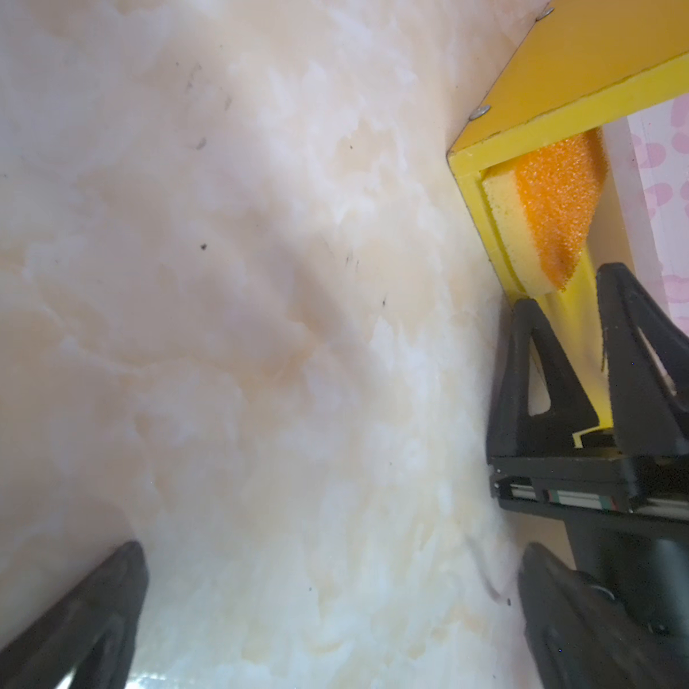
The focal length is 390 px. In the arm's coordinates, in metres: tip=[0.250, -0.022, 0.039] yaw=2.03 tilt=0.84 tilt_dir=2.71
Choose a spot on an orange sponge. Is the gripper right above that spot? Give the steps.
Orange sponge: at (544, 190)
Going straight down, the gripper lands at: (253, 522)
Error right in the image ≈ 0.138 m
Error up in the image ≈ 0.123 m
Image right, in the arm's axes = (cos(yaw), sin(yaw)) = (cos(2.03), sin(2.03)) = (-0.443, 0.896)
Image up, in the arm's axes = (-sin(yaw), cos(yaw)) = (-0.896, -0.443)
Move = error right × image right + error up × image up = 0.138 × (-0.443, 0.896) + 0.123 × (-0.896, -0.443) = (-0.171, 0.069) m
Goal = tip + move = (0.250, -0.022) + (-0.171, 0.069) = (0.079, 0.047) m
Length of the move = √((-0.171)² + 0.069²) = 0.184 m
Lined up (within 0.02 m)? 0.184 ≥ 0.02, so no
